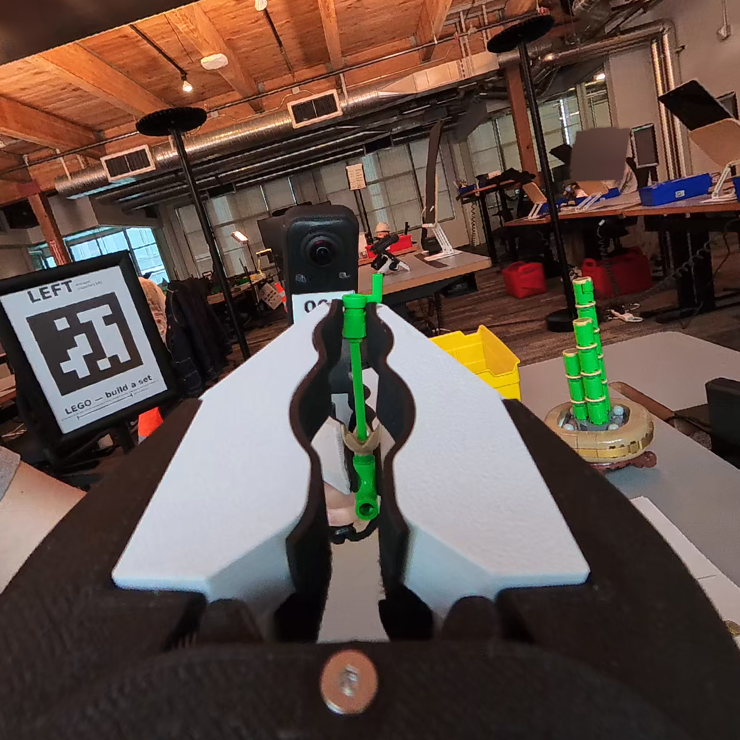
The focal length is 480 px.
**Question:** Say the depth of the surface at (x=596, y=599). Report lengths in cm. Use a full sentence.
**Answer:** Relative to the camera, the surface at (x=596, y=599) sits at a depth of 6.4 centimeters.

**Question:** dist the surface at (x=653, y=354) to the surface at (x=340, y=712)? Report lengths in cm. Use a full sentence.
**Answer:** The actual distance between the surface at (x=653, y=354) and the surface at (x=340, y=712) is close to 80.5 centimeters.

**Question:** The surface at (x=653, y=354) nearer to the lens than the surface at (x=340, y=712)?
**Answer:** Nope.

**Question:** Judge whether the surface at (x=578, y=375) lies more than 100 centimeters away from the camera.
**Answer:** Nope.

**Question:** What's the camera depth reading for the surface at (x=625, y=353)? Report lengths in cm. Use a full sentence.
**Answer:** The depth of the surface at (x=625, y=353) is 76.3 centimeters.

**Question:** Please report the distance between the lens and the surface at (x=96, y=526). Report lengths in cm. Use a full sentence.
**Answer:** In this image, the depth of the surface at (x=96, y=526) is roughly 7.1 centimeters.

